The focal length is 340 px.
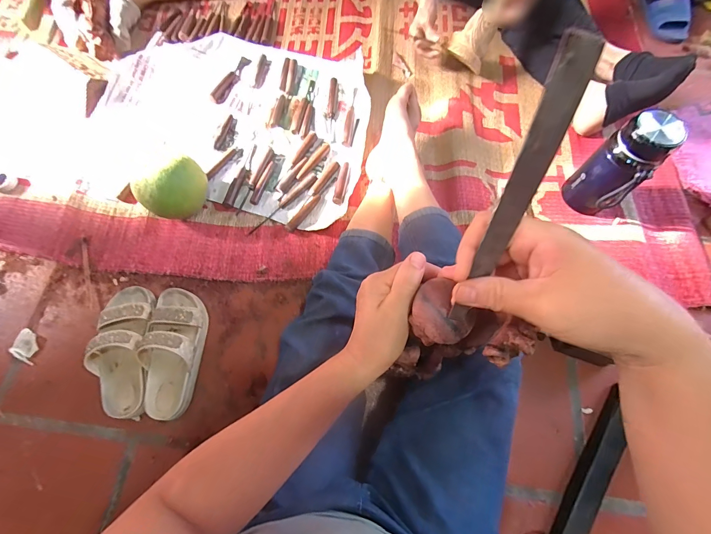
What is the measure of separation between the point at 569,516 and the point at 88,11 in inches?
57.40

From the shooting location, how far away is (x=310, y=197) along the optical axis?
0.75 metres

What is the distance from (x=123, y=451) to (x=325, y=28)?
1093mm

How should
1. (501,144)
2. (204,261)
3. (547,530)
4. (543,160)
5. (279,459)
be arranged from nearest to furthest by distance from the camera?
(543,160) → (279,459) → (547,530) → (204,261) → (501,144)

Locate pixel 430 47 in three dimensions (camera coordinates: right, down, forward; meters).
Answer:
(0.182, -0.534, 0.829)

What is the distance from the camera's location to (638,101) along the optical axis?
704 millimetres

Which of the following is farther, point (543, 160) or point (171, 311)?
point (171, 311)

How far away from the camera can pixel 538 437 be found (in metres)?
0.60

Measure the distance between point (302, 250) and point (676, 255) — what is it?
29.88 inches

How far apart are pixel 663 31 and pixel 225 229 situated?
1237 mm

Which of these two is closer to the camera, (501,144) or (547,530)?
(547,530)

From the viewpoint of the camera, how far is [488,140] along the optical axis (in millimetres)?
809

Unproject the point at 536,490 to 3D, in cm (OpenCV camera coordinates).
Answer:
(29.9, 36.9, 56.2)

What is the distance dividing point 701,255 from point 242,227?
0.93 metres

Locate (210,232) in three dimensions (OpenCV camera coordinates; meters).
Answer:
(-0.315, -0.075, 0.736)

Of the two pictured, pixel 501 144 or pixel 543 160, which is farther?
pixel 501 144

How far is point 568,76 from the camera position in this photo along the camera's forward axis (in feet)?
0.54

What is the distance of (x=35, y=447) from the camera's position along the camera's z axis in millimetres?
594

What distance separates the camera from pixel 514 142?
2.621ft

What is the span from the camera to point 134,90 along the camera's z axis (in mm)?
843

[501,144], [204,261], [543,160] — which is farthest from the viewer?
[501,144]

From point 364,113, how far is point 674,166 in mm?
706

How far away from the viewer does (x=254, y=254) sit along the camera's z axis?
2.330 feet
